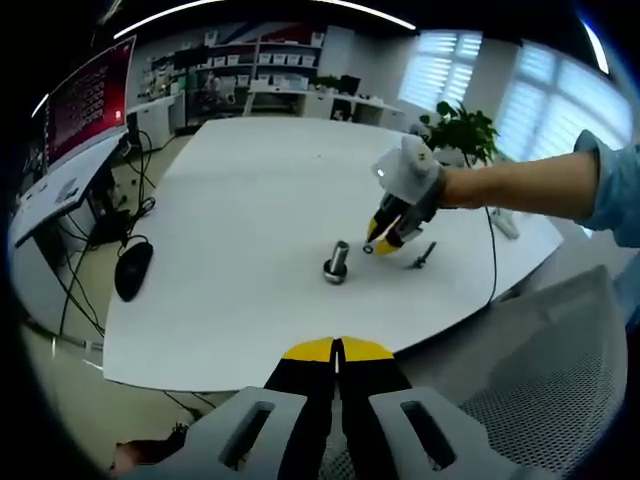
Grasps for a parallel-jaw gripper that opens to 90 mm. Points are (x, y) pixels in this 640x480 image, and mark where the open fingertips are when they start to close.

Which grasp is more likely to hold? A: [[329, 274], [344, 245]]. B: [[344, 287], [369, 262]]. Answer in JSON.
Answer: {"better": "A", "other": "misses"}

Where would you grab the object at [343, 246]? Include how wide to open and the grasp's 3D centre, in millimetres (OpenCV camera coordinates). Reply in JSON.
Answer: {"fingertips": [[317, 262], [358, 258]], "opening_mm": 63, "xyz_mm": [10, 25, 307]}

